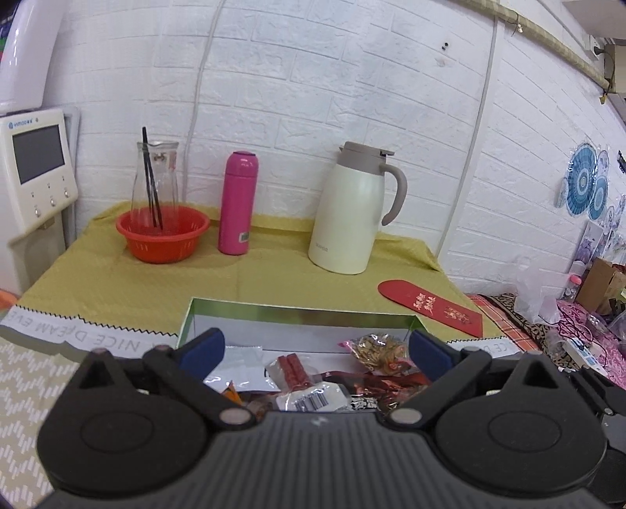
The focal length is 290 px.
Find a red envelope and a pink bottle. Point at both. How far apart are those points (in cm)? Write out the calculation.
Red envelope: at (414, 297), depth ≈ 54.4 cm
Pink bottle: at (242, 165), depth ≈ 48.7 cm
Difference across the image ≈ 40.1 cm
Depth difference = 54.4 - 48.7 = 5.7 cm
Straight-line distance = √(difference across the image² + depth difference²) = √(40.1² + 5.7²) = 40.5 cm
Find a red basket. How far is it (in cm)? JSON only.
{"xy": [148, 248], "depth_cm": 42.2}
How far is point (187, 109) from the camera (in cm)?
48.4
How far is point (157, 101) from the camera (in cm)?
45.8
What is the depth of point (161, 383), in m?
0.073
